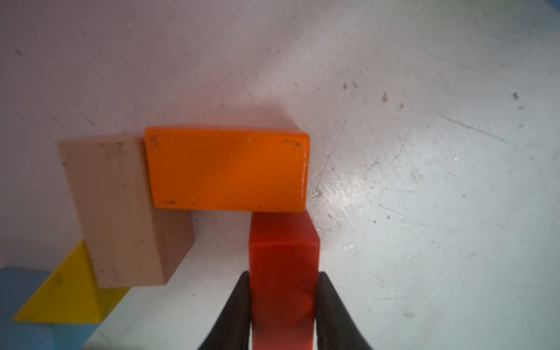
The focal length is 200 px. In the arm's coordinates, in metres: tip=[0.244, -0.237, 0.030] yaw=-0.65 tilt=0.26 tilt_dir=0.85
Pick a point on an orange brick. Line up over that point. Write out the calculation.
Orange brick: pixel (227, 169)
Spot straight below the gripper: (281, 282)
Offset right in the picture ~ -0.020 m
Offset up in the picture ~ 0.055 m
Picture right, in the arm's axes = (cos(yaw), sin(yaw)) = (cos(-0.65), sin(-0.65)) = (0.796, -0.605)
Picture up, in the arm's axes = (-sin(yaw), cos(yaw)) = (0.605, 0.796)
Move = offset right * picture right + offset up * picture up = -0.020 * (0.796, -0.605) + 0.055 * (0.605, 0.796) = (0.017, 0.056) m
New position = tip + move = (0.244, -0.237) + (0.017, 0.056) = (0.261, -0.181) m
Length of the move = sqrt(0.017**2 + 0.056**2) = 0.059 m
Already lined up (within 0.02 m)? 0.059 >= 0.02, so no
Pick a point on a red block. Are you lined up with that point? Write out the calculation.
Red block: pixel (283, 242)
Spot straight below the gripper: (281, 282)
Offset right in the picture ~ 0.000 m
Offset up in the picture ~ 0.028 m
Picture right, in the arm's axes = (cos(yaw), sin(yaw)) = (cos(-0.65), sin(-0.65)) = (0.796, -0.605)
Picture up, in the arm's axes = (-sin(yaw), cos(yaw)) = (0.605, 0.796)
Move = offset right * picture right + offset up * picture up = 0.000 * (0.796, -0.605) + 0.028 * (0.605, 0.796) = (0.017, 0.022) m
New position = tip + move = (0.244, -0.237) + (0.017, 0.022) = (0.261, -0.215) m
Length of the move = sqrt(0.017**2 + 0.022**2) = 0.028 m
Lined up (within 0.02 m)? 0.028 >= 0.02, so no
